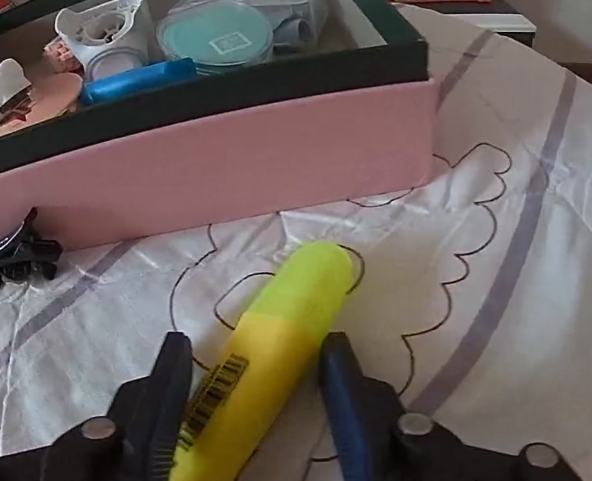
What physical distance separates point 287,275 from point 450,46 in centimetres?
18.5

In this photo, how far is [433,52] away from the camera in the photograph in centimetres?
22.2

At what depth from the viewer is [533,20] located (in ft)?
4.076

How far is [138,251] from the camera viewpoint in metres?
0.159

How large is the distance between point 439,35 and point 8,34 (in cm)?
33.3

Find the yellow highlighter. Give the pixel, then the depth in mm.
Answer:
(253, 389), 102 mm

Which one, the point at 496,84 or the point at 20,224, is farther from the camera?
the point at 496,84

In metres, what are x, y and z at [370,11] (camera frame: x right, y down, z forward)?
(0.034, -0.097, 0.167)

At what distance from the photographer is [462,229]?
0.478 feet

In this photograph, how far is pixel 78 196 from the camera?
14.2 centimetres

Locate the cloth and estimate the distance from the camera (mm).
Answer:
[579, 320], 116 mm

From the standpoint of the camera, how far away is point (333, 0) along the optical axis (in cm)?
23.0

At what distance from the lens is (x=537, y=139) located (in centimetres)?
16.8

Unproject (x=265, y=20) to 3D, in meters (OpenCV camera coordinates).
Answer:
(-0.013, -0.109, 0.198)

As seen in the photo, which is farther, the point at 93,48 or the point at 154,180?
the point at 93,48

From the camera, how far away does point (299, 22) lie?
8.67 inches

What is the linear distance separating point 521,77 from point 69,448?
9.65 inches

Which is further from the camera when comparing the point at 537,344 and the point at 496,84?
the point at 496,84

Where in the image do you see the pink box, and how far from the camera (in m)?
[191,164], 0.140 m

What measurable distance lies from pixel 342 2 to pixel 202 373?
7.82 inches
